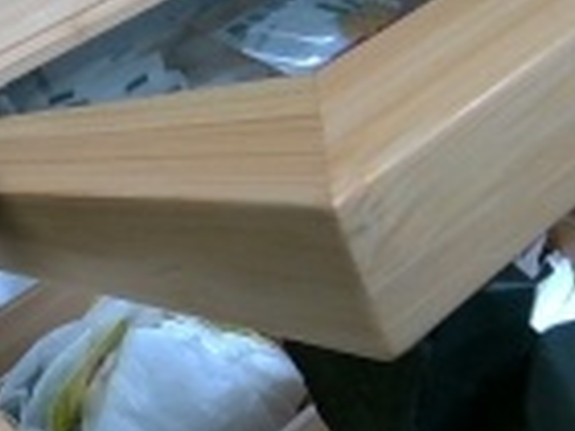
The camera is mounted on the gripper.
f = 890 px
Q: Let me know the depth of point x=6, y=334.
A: roughly 20.4 cm
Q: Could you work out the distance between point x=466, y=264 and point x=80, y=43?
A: roughly 22.8 cm
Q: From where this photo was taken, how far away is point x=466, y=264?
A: roughly 8.4 cm
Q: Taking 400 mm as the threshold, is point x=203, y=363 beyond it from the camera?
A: no
